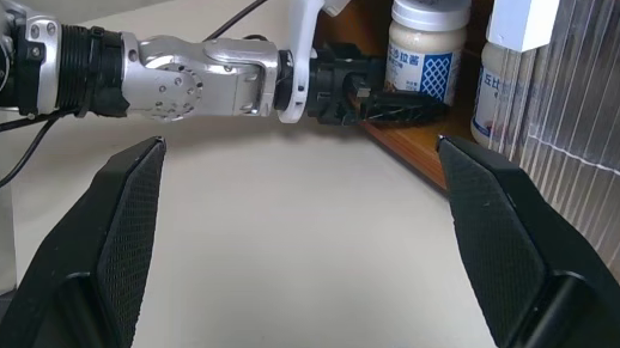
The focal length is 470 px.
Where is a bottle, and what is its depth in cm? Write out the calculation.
Location: (430, 14)
Edges: (390, 37), (462, 48)
Size in the image = √((462 − 390)² + (48 − 37)²) = 73 px
True size ≈ 5.1 cm
Depth = focal length × true size / size in the image = 470 × 5.1 / 73 = 32.8 cm
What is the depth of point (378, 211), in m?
0.325
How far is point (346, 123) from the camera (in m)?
0.360
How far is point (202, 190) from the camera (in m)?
0.358
